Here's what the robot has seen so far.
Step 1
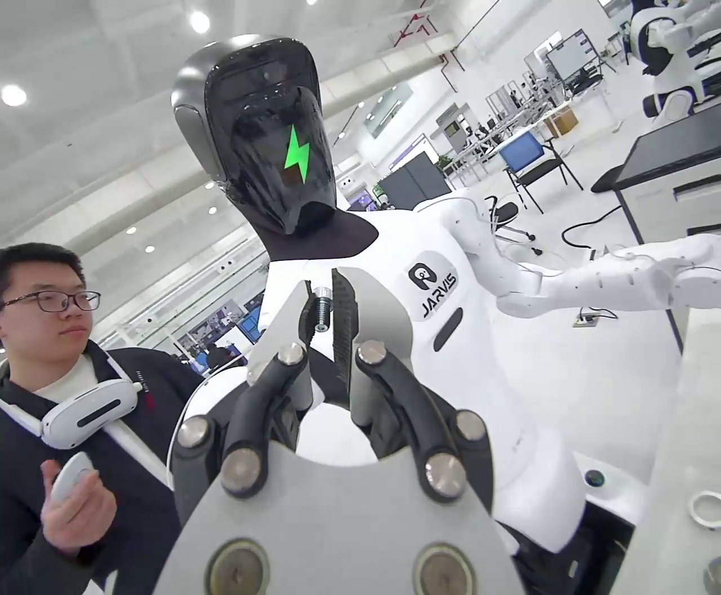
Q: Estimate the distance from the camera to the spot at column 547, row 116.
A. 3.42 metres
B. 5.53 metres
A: A
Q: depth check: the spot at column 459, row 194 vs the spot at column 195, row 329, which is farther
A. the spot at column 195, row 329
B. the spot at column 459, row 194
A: A
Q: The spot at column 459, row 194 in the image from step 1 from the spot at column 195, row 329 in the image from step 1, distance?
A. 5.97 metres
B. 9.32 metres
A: A
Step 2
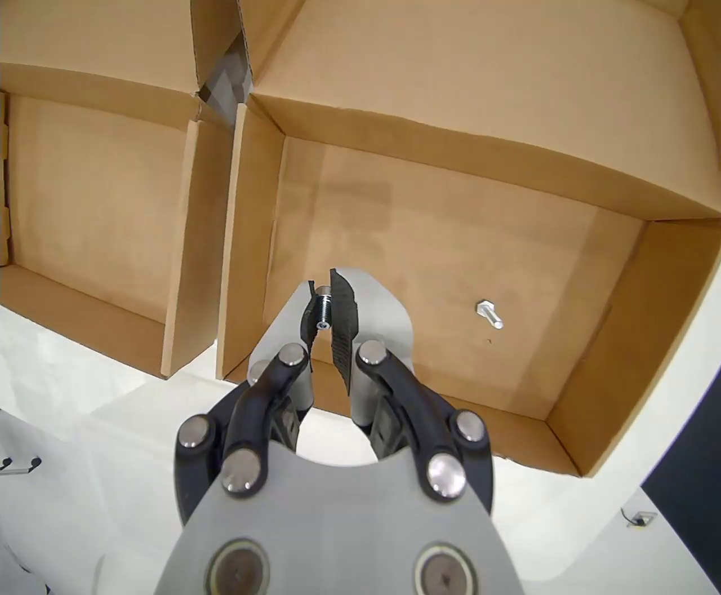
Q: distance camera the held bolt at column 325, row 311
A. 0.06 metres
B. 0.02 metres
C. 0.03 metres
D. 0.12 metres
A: D
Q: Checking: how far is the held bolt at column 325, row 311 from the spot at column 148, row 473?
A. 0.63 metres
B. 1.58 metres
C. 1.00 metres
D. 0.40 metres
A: D
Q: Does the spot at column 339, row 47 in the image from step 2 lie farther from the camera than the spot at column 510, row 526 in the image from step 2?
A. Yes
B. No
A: B
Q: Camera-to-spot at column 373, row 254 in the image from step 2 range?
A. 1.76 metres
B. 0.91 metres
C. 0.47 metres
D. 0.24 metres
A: D
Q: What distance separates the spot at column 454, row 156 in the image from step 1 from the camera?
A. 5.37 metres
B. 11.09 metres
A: A
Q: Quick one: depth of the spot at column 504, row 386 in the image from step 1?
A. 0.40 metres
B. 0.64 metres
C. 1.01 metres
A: A
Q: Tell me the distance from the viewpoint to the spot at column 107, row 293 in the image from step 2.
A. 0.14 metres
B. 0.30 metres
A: B
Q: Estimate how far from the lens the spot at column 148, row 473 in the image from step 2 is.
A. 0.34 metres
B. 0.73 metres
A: A
